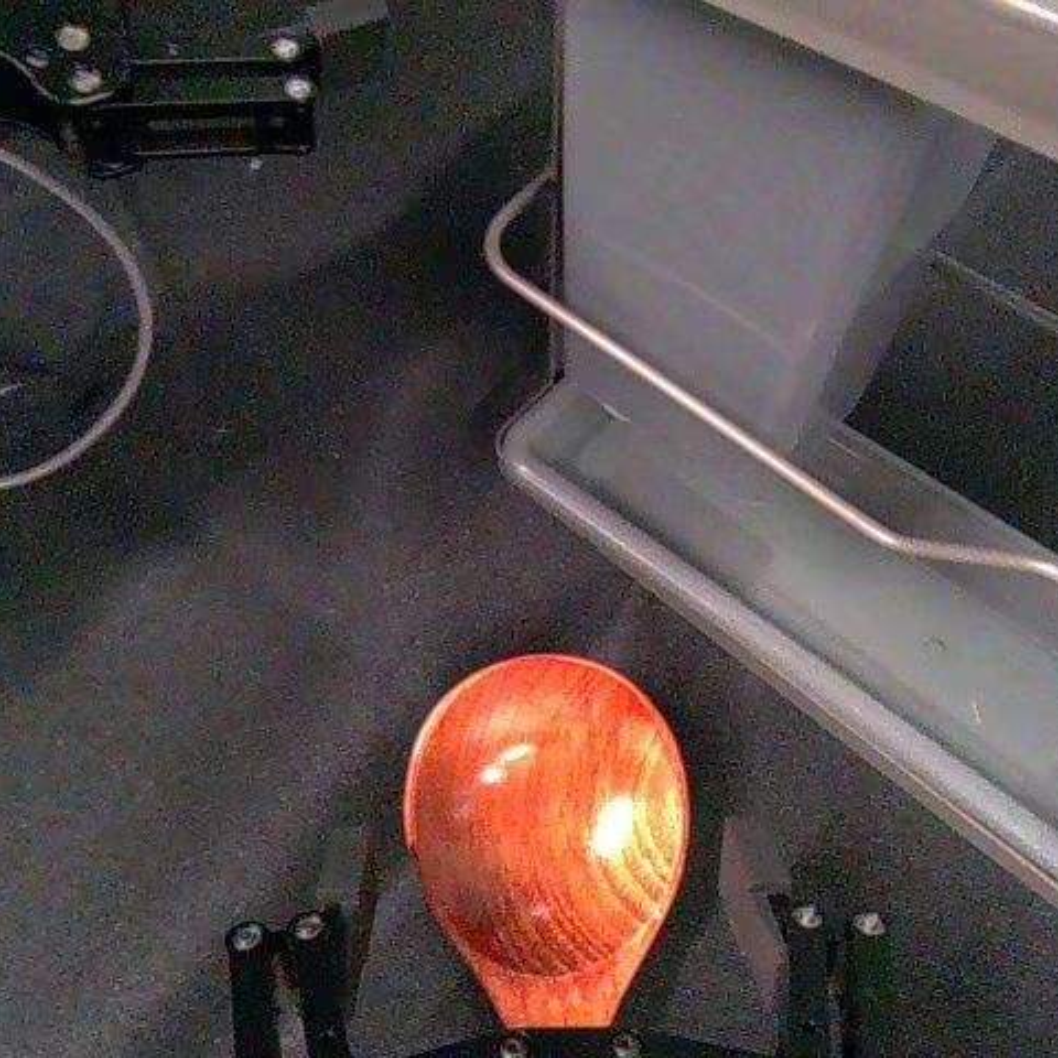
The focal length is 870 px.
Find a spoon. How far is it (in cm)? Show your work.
Pixel: (547, 783)
Edges: (406, 840), (686, 840)
Span in the image = 686 − 406 = 280 px
Real span ≈ 5.8 cm
Depth = focal length × real span / span in the image = 870 × 5.8 / 280 = 18.0 cm
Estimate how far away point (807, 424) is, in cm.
16.3
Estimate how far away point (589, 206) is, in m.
0.154
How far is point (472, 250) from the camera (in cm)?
28.2
